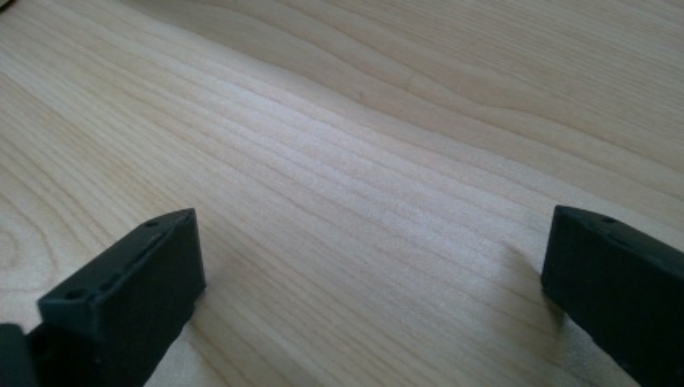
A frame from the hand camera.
Input: What distance is the point at [497, 363] from the camera at?
Output: 8.8 cm from the camera.
Input: I want to know how far the point at [76, 158] is from the camera.
Output: It's about 11.6 cm away.
Input: For this image, is the point at [562, 363] less than 18 cm away from the camera? Write 1 for yes and 0 for no.
Output: 1
Input: what depth is the point at [166, 112] at
Output: Roughly 12.5 cm.
Input: How far is it from the point at [323, 81] over to the point at [149, 342]?
Output: Somewhere around 10.2 cm.
Input: Estimate how far from the lens the point at [323, 81] is.
Output: Maybe 13.2 cm.
Input: What's the distance between the point at [76, 158] and the point at [562, 363]?
Output: They're about 15.7 cm apart.
Input: Need the closer of the point at [149, 342] and the point at [541, 183] to the camera.
Output: It's the point at [149, 342].
